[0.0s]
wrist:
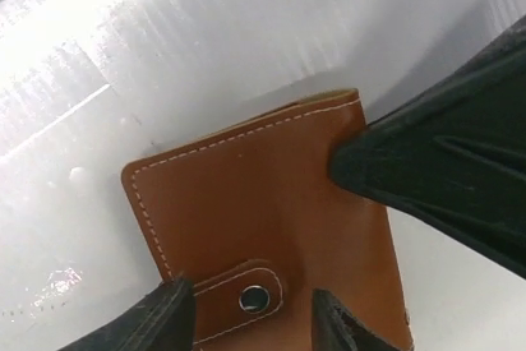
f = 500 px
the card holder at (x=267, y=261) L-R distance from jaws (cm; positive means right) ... 0.6
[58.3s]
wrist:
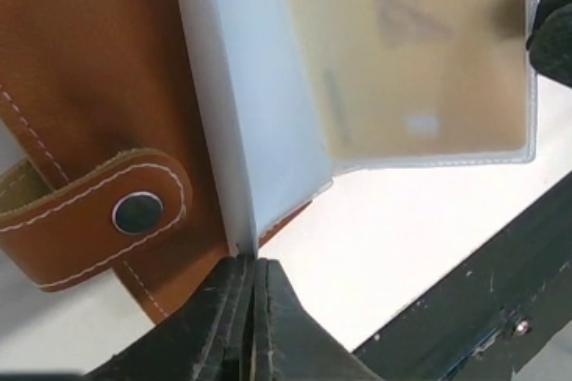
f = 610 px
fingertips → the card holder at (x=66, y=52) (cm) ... 6.6
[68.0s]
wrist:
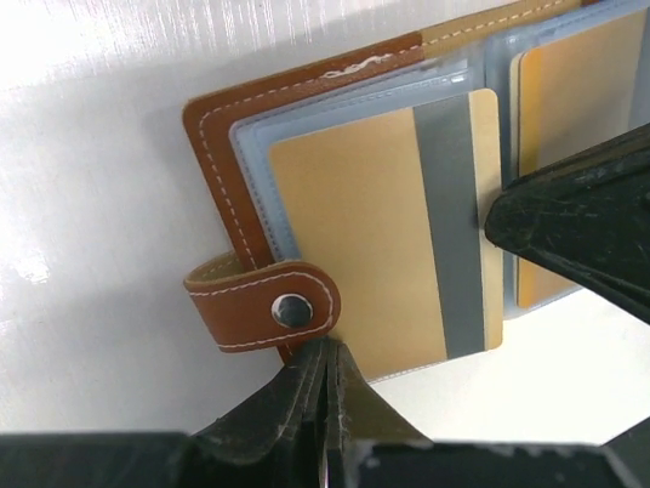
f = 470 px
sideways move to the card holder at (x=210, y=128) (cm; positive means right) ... -2.7
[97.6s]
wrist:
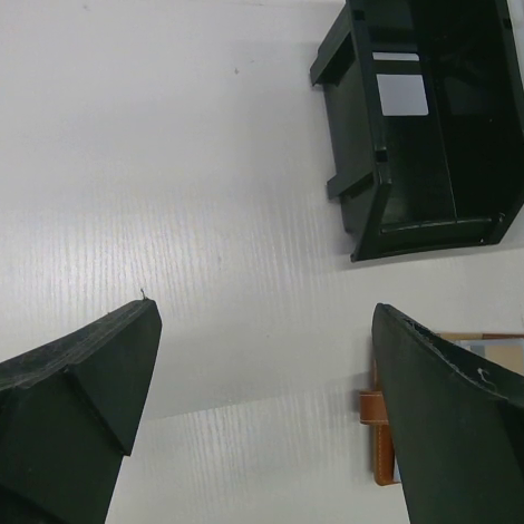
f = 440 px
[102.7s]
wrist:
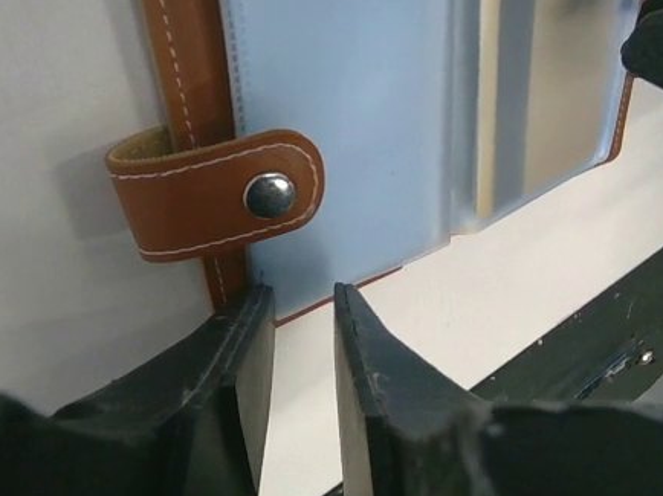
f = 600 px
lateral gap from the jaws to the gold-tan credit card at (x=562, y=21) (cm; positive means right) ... 7.1
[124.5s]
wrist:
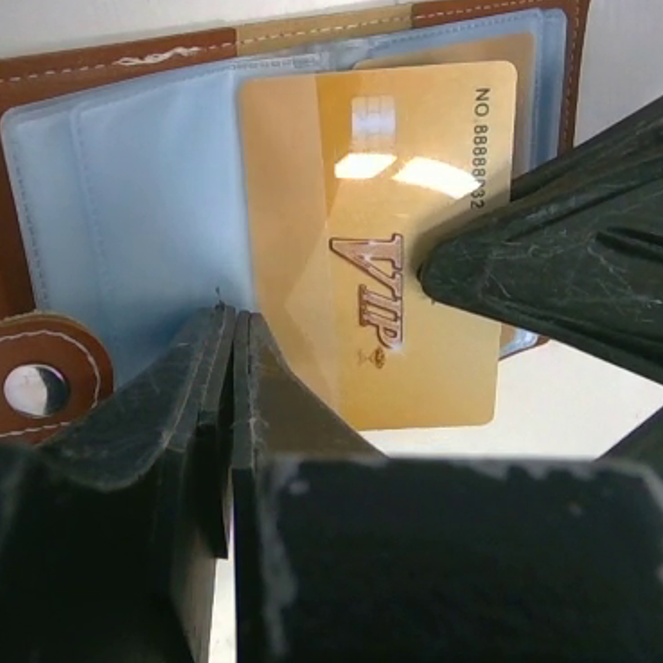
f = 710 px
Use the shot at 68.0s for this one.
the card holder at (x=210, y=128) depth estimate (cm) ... 11.5
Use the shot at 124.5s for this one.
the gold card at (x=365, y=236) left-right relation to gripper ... right
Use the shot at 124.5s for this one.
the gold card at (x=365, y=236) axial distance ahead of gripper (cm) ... 1.3
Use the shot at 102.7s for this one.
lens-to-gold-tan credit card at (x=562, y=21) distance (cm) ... 16.5
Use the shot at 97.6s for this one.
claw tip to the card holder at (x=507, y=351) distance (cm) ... 27.3
